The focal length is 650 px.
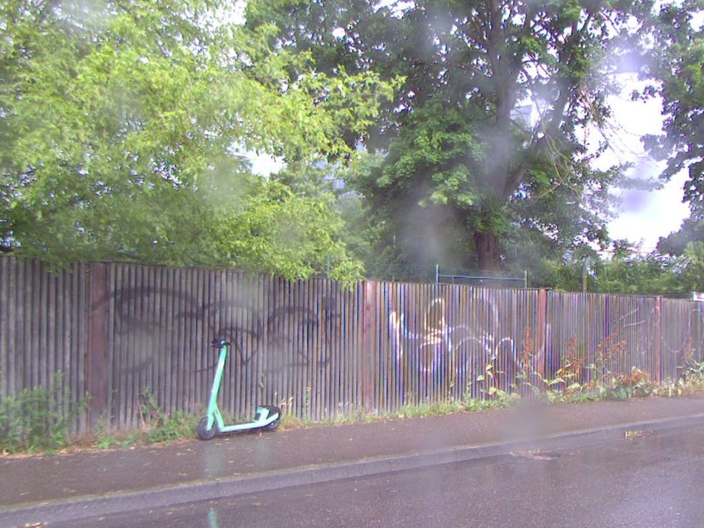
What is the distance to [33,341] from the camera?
24.5ft

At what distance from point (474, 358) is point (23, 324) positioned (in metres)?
7.10

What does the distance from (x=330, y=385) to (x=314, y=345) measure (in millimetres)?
640

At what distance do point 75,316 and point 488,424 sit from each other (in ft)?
22.9

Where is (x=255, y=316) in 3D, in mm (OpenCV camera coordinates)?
(-1332, 719, 9098)

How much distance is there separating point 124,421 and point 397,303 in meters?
4.49

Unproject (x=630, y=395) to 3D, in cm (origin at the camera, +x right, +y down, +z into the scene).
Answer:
(538, 244, 1231)

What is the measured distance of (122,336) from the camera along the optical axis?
8.06 metres

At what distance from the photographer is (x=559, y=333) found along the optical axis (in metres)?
12.7

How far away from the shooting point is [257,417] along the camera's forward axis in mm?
8151

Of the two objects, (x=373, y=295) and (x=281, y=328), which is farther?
(x=373, y=295)

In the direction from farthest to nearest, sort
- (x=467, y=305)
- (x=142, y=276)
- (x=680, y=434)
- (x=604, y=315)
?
(x=680, y=434) → (x=604, y=315) → (x=467, y=305) → (x=142, y=276)

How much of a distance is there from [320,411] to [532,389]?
174 inches

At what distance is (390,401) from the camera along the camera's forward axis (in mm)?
10171

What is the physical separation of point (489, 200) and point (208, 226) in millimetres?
14129

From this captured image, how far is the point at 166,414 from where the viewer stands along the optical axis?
814 cm

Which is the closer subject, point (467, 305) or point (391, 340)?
point (391, 340)

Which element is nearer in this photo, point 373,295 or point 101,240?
point 101,240

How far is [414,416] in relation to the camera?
988 centimetres

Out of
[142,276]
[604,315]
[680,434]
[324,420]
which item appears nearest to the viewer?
[142,276]

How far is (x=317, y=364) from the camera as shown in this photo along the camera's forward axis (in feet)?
31.3

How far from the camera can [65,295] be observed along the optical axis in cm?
768

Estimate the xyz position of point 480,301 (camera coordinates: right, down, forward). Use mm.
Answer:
(2284, 643, 11498)
